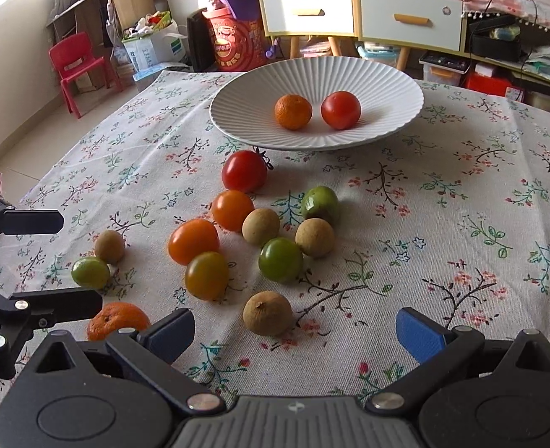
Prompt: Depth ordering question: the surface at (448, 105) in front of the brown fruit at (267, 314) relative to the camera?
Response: No.

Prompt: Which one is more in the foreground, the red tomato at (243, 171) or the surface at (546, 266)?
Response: The surface at (546, 266).

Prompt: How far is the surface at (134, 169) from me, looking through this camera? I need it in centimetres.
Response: 32.0 centimetres.

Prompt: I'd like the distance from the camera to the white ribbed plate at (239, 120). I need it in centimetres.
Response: 28.3 centimetres.

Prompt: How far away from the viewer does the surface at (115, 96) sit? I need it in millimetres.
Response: 1588 millimetres.

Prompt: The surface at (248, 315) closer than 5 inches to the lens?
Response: No.

